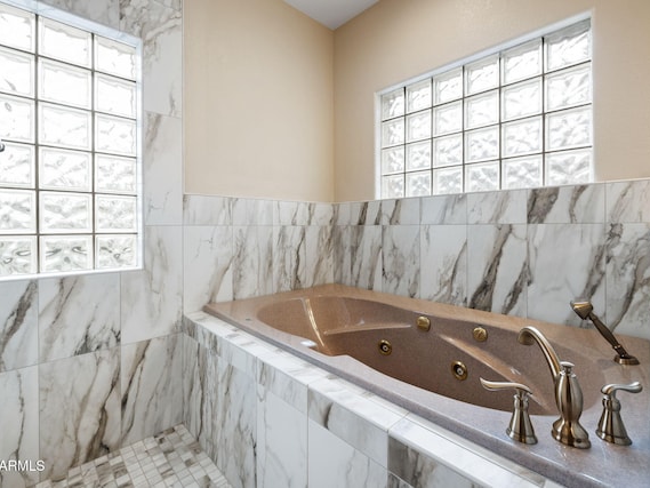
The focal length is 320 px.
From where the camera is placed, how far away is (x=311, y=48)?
254cm

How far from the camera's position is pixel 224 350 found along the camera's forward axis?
4.62 ft

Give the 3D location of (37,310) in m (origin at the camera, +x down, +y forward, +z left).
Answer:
(0.28, 1.39, 1.23)

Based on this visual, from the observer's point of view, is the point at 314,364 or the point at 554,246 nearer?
the point at 314,364

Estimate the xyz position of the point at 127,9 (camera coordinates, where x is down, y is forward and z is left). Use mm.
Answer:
(-1174, 1622, 990)

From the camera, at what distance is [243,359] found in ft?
4.21

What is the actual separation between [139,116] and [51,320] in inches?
42.0

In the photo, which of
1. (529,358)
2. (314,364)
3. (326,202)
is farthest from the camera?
(326,202)

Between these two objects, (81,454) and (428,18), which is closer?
(81,454)

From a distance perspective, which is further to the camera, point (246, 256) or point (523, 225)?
point (246, 256)

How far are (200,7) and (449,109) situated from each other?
165cm

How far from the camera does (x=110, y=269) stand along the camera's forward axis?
64.3 inches

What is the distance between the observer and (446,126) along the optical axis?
209cm

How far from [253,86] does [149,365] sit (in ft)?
5.99

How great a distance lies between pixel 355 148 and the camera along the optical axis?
2.53 meters

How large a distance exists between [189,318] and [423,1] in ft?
7.94

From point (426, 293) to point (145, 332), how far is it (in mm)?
1618

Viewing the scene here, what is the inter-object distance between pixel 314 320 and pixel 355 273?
21.4 inches

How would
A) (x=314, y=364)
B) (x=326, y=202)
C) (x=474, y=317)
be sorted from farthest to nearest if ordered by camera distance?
(x=326, y=202) → (x=474, y=317) → (x=314, y=364)

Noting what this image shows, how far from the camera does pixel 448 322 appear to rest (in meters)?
1.68

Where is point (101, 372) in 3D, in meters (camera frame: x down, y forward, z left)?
(0.61, 1.55, 1.07)

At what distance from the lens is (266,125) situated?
7.44 ft

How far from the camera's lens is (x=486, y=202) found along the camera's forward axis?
1760 mm
